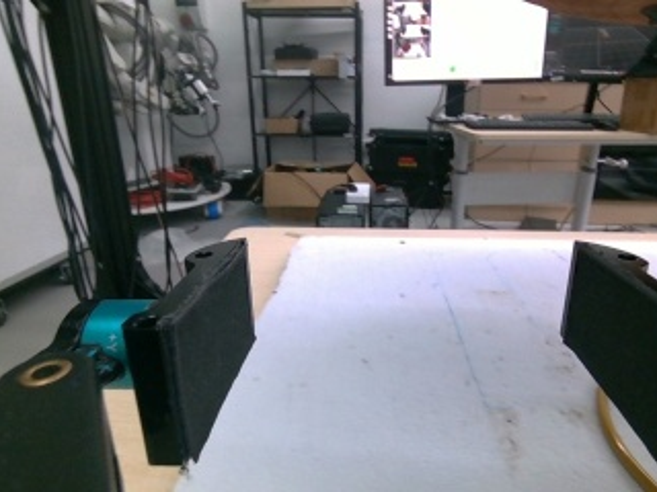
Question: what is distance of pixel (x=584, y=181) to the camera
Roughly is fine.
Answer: Close to 193 cm.

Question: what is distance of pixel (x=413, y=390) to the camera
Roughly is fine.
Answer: Close to 24 cm.

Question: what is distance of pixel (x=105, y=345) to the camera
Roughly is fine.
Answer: Close to 8 cm.

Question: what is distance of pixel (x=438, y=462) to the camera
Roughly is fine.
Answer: Close to 20 cm.

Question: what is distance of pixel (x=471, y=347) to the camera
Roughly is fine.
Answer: Close to 28 cm.

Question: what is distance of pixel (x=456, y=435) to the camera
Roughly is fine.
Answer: Close to 21 cm.

